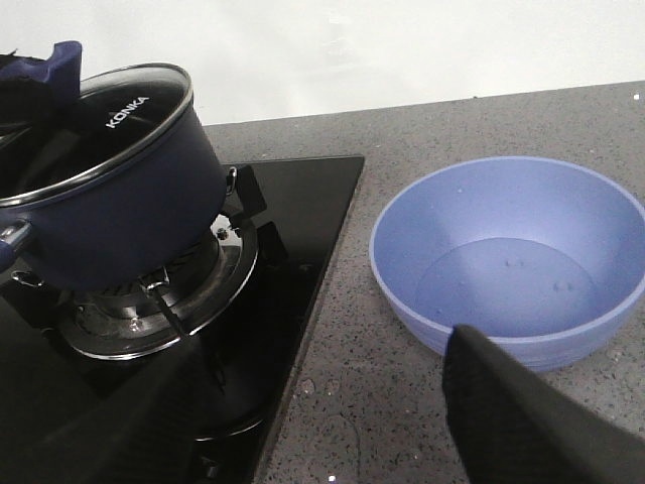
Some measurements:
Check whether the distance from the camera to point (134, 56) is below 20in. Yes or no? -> no
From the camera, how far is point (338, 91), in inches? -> around 23.0in
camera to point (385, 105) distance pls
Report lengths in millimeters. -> around 580mm
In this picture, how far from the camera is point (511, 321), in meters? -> around 0.306m
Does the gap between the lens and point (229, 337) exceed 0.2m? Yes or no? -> yes
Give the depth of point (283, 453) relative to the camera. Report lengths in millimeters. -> around 290mm
